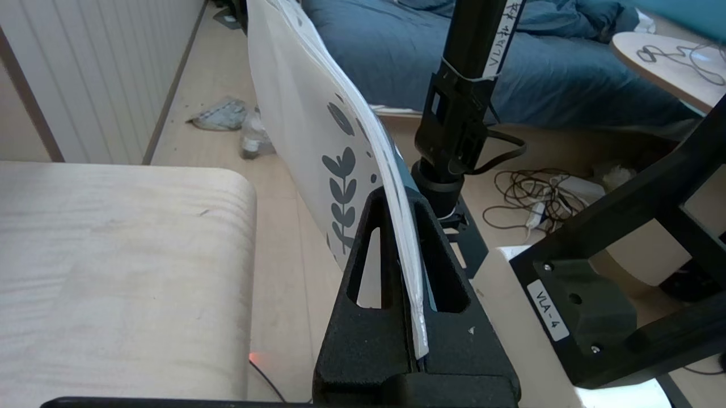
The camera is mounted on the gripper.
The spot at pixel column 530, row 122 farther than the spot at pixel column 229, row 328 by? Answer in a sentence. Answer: It's 52.4 inches deeper.
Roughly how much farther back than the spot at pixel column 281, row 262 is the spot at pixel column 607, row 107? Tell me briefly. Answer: About 14.4 inches.
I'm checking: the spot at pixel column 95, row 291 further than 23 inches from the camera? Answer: no
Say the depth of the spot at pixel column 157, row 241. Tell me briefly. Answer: Estimated at 12.8 inches.
